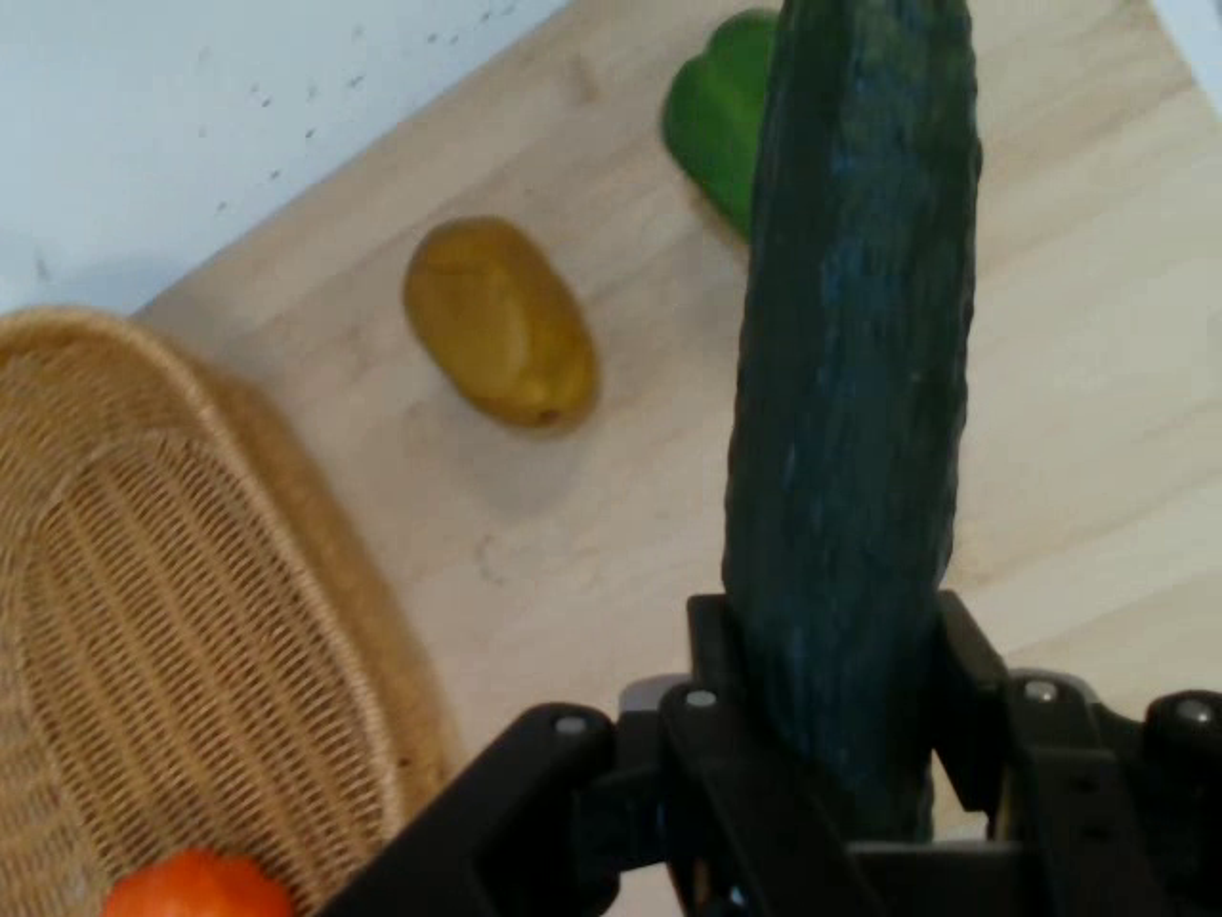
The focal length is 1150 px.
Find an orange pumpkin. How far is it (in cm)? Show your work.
Position in the image: (197, 883)
Opposite edges: (119, 883), (275, 883)
Size in pixels = 275 - 119 = 156 px
Real size ≈ 6.3 cm
Distance from the camera = focal length × real size / size in pixels = 1150 × 6.3 / 156 = 46.4 cm
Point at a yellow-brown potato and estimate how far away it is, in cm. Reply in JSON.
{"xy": [493, 314], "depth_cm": 42.7}
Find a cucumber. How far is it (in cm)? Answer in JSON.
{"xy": [850, 409], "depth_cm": 14.9}
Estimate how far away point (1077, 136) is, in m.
0.40
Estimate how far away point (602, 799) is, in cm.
13.1
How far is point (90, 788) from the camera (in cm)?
54.1
